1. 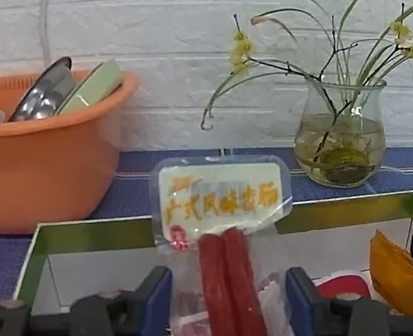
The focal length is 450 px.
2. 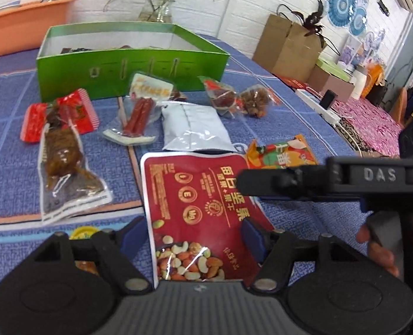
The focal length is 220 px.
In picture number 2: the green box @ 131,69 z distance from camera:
24.9 cm
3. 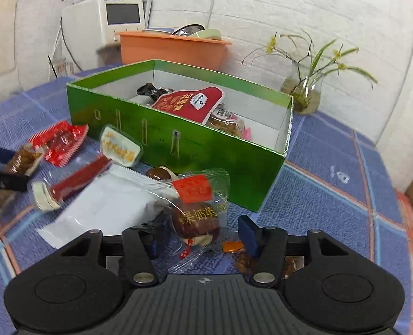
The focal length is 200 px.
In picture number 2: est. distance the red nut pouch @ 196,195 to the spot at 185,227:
2.8 cm
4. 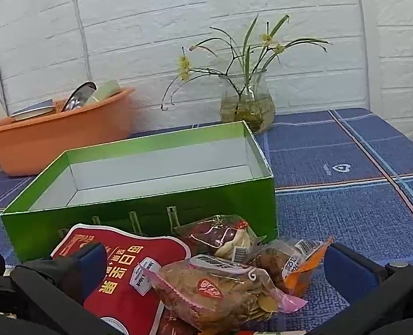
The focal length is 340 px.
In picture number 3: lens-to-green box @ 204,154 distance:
17.8 cm
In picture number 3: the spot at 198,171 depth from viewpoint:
19.1 cm
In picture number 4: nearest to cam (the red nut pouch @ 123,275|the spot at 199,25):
the red nut pouch @ 123,275
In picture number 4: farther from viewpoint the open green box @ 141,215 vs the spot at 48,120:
the spot at 48,120
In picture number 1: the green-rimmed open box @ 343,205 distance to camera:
30.7 cm
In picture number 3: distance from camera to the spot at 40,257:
11.1 cm
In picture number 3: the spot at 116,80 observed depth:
29.8 cm
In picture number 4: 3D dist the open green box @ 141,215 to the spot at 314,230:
16.8 cm
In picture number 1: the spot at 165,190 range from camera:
18.6 cm
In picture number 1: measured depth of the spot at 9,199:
36.9 cm
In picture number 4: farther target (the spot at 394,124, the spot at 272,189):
the spot at 394,124
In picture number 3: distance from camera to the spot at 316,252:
6.5 cm
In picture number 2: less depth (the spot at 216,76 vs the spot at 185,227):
the spot at 185,227
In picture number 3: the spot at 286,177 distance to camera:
24.7 cm
